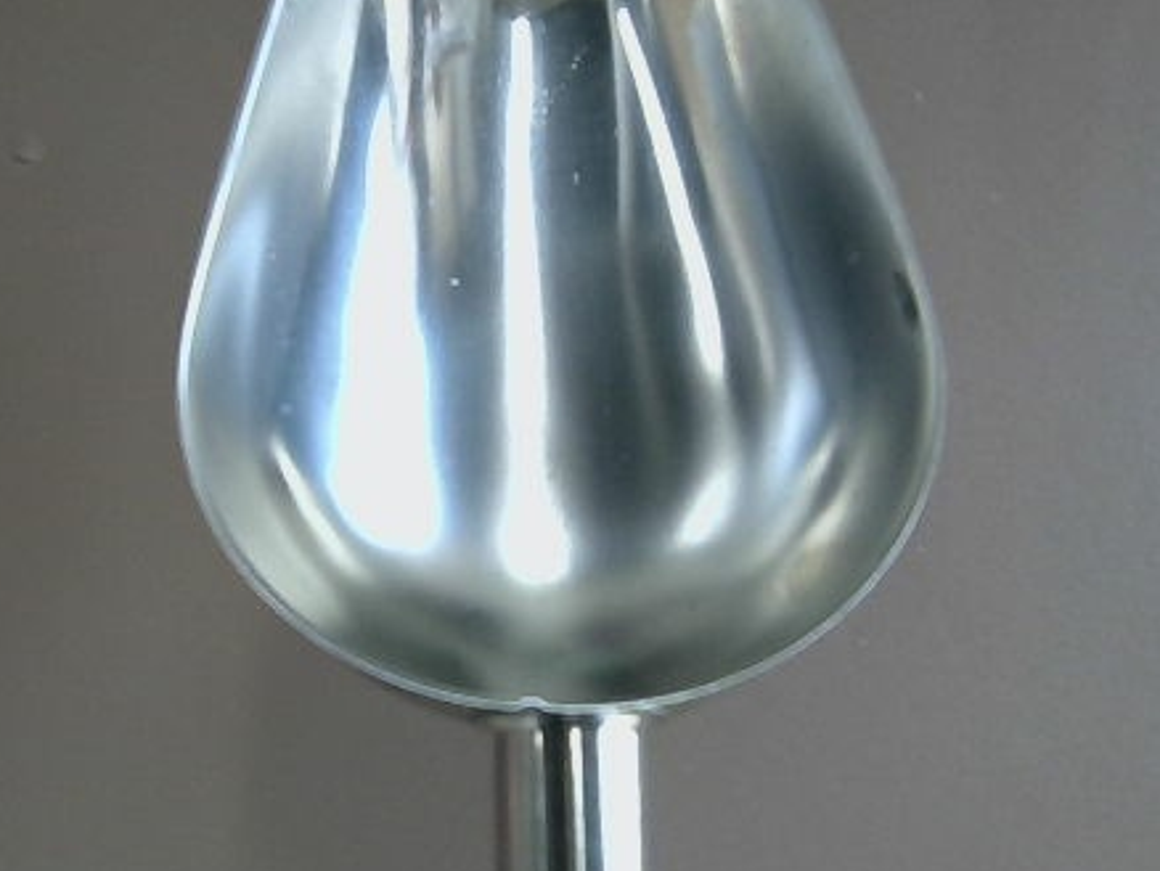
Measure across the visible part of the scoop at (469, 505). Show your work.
Actual size ≈ 9.1 cm
Edge pixels: (202, 505), (917, 505)
Size in the image = 917 − 202 = 715 px
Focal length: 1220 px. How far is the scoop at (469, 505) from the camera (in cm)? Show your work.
Depth = focal length × actual size ÷ size in the image = 1220 × 9.1 ÷ 715 = 15.5 cm
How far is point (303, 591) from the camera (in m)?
0.145
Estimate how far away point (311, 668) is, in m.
0.308
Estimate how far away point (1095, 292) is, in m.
0.299
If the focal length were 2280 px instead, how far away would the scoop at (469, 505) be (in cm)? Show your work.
Depth = focal length × actual size ÷ size in the image = 2280 × 9.1 ÷ 715 = 29.0 cm
